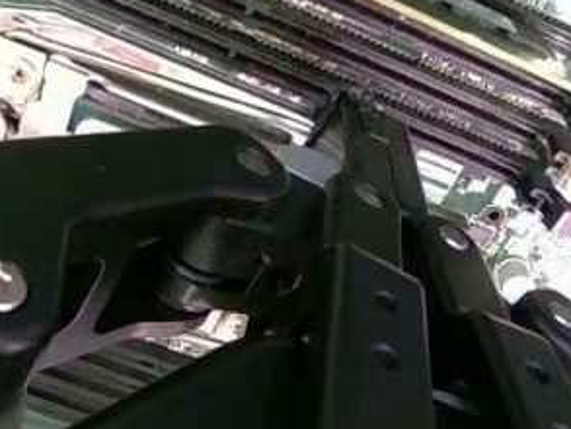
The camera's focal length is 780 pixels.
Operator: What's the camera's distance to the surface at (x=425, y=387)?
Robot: Looks like 8.3 centimeters.
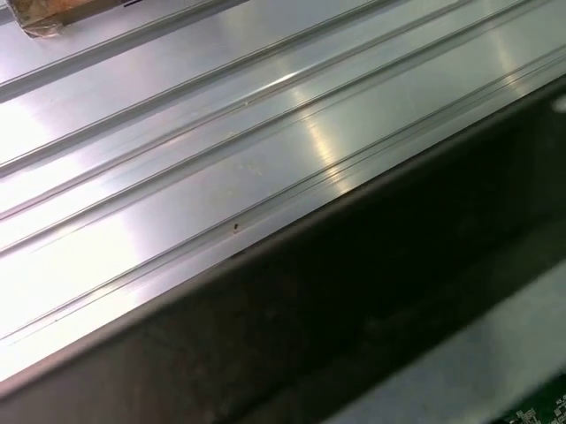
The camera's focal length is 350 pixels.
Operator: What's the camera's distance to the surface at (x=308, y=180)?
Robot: Looks like 20.2 centimeters.
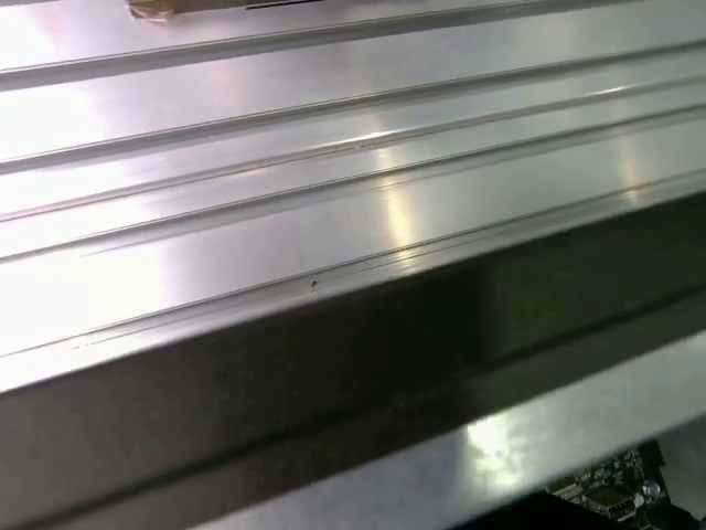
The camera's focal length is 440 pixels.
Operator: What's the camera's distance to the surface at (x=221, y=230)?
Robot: Looks like 19.5 centimeters.
